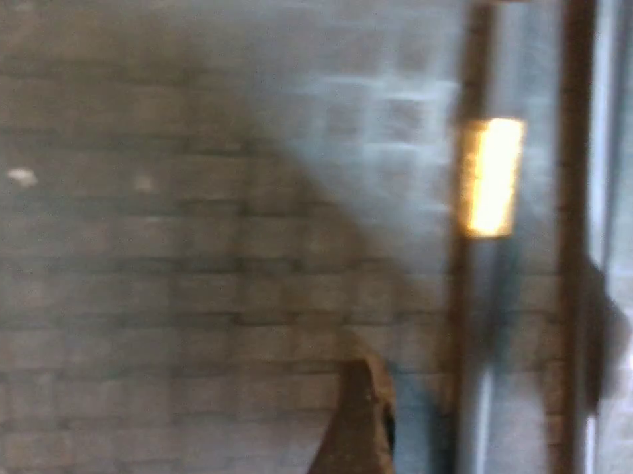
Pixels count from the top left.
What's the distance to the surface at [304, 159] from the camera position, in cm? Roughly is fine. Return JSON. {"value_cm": 10}
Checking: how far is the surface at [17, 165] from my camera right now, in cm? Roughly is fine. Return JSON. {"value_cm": 9}
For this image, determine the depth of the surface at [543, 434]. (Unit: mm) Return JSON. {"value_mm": 123}
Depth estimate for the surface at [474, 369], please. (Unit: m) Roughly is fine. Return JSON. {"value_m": 0.12}
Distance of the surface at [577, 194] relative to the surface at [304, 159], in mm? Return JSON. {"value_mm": 50}
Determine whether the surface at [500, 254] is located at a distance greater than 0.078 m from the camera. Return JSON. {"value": true}
